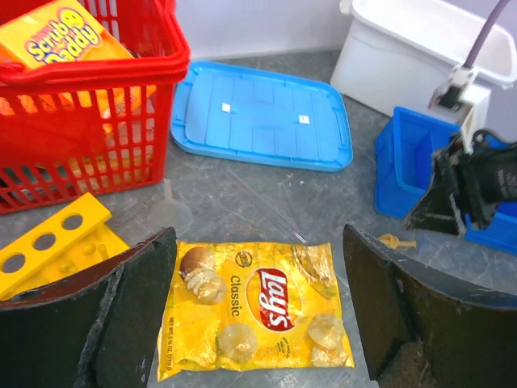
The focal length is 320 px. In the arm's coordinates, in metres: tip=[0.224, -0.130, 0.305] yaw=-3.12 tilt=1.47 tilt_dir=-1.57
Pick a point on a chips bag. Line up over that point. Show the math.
Chips bag: pixel (252, 305)
Where the gripper would land: (215, 341)
Offset right in the picture: about 0.043 m
Offset up in the picture: about 0.045 m
Picture right, in the arm's axes = (cos(yaw), sin(yaw)) = (cos(-3.12), sin(-3.12)) = (-1.000, -0.022)
Picture up, in the arm's axes = (-sin(yaw), cos(yaw)) = (0.022, -1.000)
Move = offset right * picture right + offset up * picture up = 0.043 * (-1.000, -0.022) + 0.045 * (0.022, -1.000) = (-0.042, -0.046) m
Goal = tip + move = (0.224, -0.130) + (-0.042, -0.046) = (0.182, -0.176) m
Length of the move = sqrt((-0.042)^2 + (-0.046)^2) = 0.062 m
Lined up before moving (within 0.02 m)? 0.062 >= 0.02, so no
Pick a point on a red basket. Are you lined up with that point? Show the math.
Red basket: pixel (58, 155)
Where the gripper would land: (215, 341)
Offset right in the picture: about -0.197 m
Offset up in the picture: about 0.168 m
Picture right, in the arm's axes = (cos(yaw), sin(yaw)) = (cos(-3.12), sin(-3.12)) = (-1.000, -0.022)
Picture up, in the arm's axes = (-sin(yaw), cos(yaw)) = (0.022, -1.000)
Move = offset right * picture right + offset up * picture up = -0.197 * (-1.000, -0.022) + 0.168 * (0.022, -1.000) = (0.201, -0.164) m
Goal = tip + move = (0.224, -0.130) + (0.201, -0.164) = (0.425, -0.294) m
Length of the move = sqrt(0.201^2 + (-0.164)^2) = 0.259 m
Lined up (within 0.02 m)? 0.259 >= 0.02, so no
